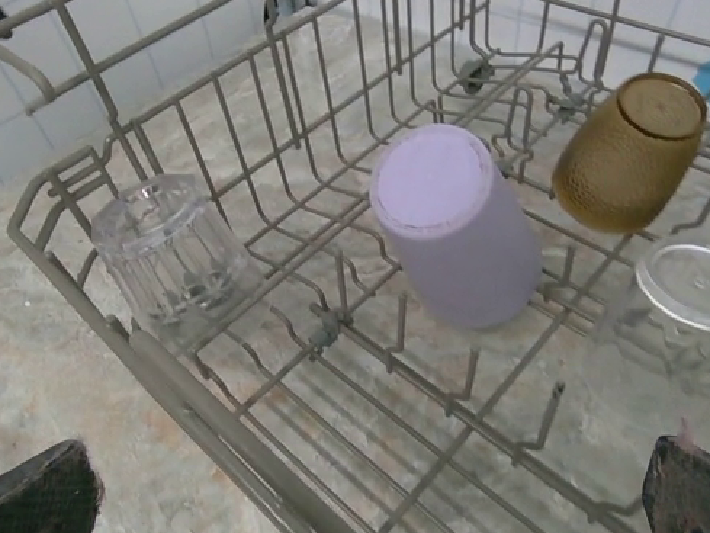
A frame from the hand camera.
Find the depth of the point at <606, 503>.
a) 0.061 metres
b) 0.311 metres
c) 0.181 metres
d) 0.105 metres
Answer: b) 0.311 metres
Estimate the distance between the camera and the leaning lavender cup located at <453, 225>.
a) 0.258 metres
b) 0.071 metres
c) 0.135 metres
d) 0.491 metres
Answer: a) 0.258 metres
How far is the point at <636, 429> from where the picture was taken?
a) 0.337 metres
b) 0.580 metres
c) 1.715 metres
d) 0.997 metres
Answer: a) 0.337 metres
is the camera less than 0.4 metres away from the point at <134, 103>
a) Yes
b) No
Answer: b) No
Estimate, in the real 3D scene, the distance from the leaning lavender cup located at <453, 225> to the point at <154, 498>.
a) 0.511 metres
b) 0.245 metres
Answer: b) 0.245 metres
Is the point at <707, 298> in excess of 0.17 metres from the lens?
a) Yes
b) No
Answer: a) Yes
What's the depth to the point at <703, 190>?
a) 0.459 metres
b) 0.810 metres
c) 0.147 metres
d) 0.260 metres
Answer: a) 0.459 metres
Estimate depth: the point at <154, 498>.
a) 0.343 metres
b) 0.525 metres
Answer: a) 0.343 metres
